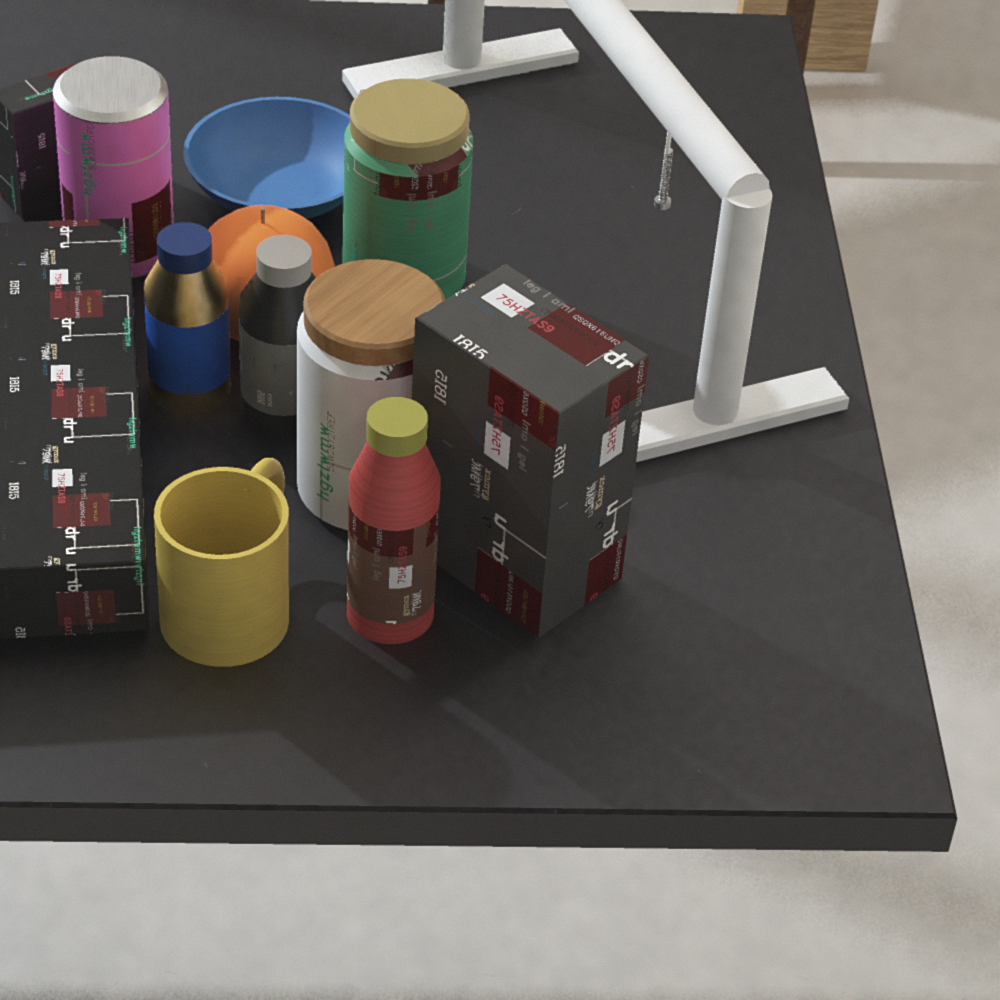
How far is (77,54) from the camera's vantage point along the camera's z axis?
171.0cm

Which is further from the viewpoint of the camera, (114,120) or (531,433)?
(114,120)

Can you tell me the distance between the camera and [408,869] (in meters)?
2.02

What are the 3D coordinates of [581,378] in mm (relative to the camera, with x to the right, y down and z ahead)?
(40, -60, 1248)

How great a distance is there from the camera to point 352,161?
146.7 centimetres

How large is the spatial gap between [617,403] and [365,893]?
0.83m

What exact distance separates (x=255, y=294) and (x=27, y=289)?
145 millimetres

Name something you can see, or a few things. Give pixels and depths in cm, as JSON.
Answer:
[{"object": "box", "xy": [529, 444], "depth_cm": 125.8}, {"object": "bottle", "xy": [273, 333], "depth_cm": 139.1}]

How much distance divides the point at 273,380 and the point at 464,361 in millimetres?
185

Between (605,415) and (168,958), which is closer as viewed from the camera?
(605,415)

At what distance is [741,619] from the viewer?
4.445 feet

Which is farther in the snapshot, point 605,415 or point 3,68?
point 3,68

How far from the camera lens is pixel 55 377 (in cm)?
139.0

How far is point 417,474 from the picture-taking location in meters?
1.26

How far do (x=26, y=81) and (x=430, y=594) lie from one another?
454 mm

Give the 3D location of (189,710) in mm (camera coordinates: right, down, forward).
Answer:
(-157, 107, 1286)

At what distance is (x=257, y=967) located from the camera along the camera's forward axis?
1.94m

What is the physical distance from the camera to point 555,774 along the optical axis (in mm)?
1268
